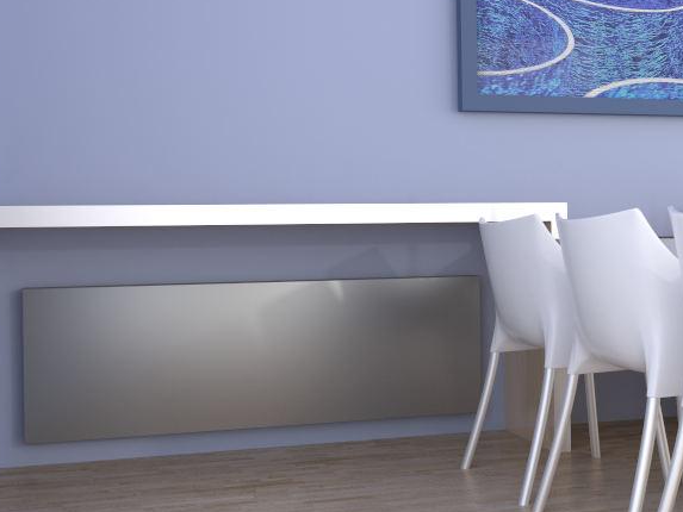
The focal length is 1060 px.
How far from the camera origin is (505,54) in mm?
3869

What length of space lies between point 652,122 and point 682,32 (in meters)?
0.37

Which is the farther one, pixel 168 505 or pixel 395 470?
pixel 395 470

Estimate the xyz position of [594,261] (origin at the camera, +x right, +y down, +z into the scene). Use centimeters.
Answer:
(60, 1, 246)

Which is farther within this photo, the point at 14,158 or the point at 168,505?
the point at 14,158

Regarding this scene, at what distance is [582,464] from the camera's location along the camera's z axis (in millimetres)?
3314

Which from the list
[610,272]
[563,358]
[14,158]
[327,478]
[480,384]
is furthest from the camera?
[480,384]

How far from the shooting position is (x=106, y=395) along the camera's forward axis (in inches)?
140

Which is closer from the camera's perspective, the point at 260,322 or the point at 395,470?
the point at 395,470

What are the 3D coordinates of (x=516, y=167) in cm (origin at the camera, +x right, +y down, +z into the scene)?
(66, -34, 396)

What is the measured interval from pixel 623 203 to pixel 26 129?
220 centimetres

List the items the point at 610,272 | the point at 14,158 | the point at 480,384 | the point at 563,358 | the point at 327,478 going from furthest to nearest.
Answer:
the point at 480,384
the point at 14,158
the point at 327,478
the point at 563,358
the point at 610,272

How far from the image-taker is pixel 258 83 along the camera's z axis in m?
3.74

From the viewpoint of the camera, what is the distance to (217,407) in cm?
365

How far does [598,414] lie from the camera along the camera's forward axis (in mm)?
4048

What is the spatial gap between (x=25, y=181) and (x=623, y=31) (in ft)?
7.36

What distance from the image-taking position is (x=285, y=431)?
3781 mm

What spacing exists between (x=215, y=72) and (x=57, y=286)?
2.94 ft

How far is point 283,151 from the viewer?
12.3 feet

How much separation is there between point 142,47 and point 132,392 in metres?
1.16

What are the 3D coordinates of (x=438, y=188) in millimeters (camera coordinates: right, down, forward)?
(357, -249, 3892)

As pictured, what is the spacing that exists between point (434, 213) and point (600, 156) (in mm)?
975

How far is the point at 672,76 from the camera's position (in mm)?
4024
